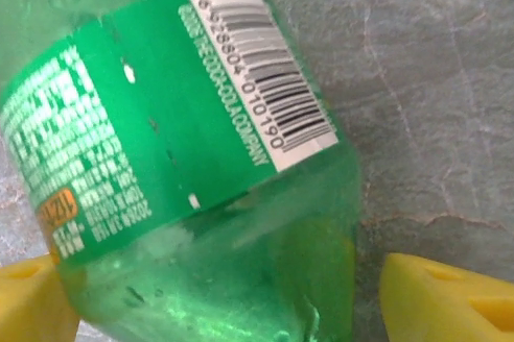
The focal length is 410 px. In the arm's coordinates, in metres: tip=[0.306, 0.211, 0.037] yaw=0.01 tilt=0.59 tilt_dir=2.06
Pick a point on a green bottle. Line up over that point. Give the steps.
Green bottle: at (188, 167)
Spot straight below the gripper: (232, 272)
Offset right in the picture ≈ 0.002 m
Offset up in the picture ≈ 0.025 m
Picture right, in the arm's axes = (cos(yaw), sin(yaw)) = (cos(0.01), sin(0.01)) = (1.000, 0.010)
Picture up, in the arm's axes = (-sin(yaw), cos(yaw)) = (-0.010, 1.000)
Move = offset right × picture right + offset up × picture up = 0.002 × (1.000, 0.010) + 0.025 × (-0.010, 1.000) = (0.002, 0.025) m
Target = tip + move = (0.306, 0.211) + (0.002, 0.025) = (0.308, 0.236) m
Distance to move = √(0.002² + 0.025²) = 0.025 m
Lined up already (within 0.02 m)? 0.025 ≥ 0.02, so no
